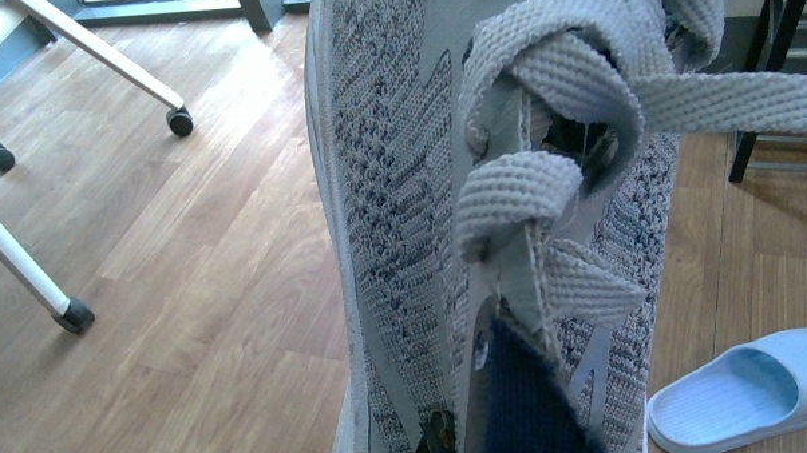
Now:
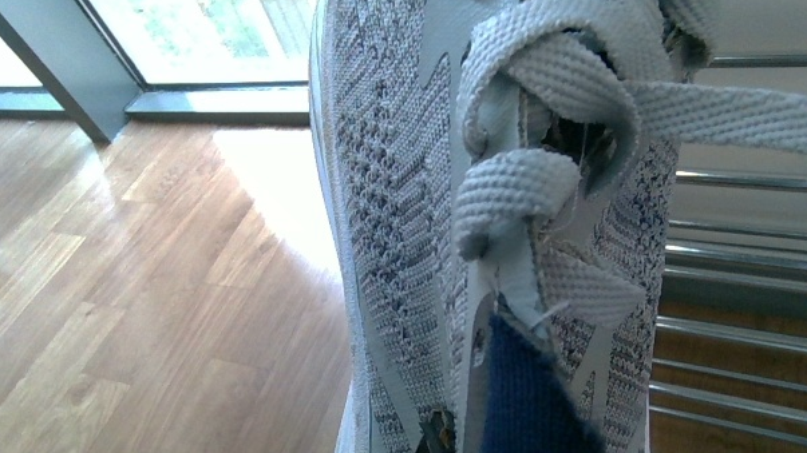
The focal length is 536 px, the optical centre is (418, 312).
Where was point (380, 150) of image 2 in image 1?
moved
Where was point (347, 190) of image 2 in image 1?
moved
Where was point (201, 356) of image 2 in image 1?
[201, 351]
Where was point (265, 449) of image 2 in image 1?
[267, 444]
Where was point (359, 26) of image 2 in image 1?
moved
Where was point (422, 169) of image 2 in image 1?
moved
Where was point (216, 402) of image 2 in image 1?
[216, 397]
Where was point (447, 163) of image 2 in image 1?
moved
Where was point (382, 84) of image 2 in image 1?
moved
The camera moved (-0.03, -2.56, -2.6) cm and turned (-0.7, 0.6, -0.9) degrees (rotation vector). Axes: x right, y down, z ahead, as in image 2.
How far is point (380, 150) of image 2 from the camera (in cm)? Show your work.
Same point in image 1: it moved, so can't triangulate
Estimated depth ≈ 10.5 cm
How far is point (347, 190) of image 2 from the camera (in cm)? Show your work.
Same point in image 1: it moved, so can't triangulate
Estimated depth ≈ 11.4 cm
